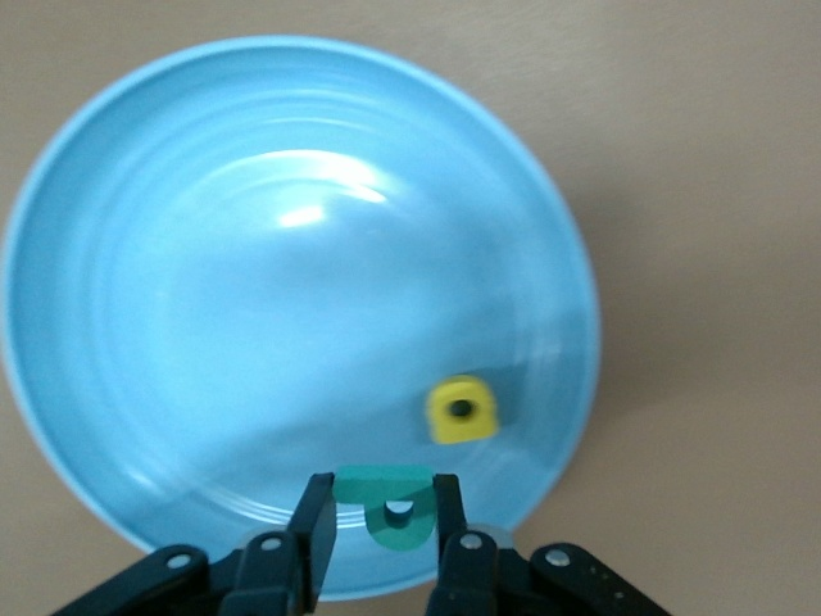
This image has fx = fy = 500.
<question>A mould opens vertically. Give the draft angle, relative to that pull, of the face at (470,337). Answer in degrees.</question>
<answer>about 85°</answer>
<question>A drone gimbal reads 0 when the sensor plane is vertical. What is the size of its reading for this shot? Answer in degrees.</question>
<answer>about 76°</answer>
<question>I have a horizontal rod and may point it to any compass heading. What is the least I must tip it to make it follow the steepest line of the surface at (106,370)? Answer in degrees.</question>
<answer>about 20°</answer>
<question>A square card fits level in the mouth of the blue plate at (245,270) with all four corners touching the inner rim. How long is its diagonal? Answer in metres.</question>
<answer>about 0.19 m</answer>
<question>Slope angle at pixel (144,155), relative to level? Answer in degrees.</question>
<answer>about 24°</answer>
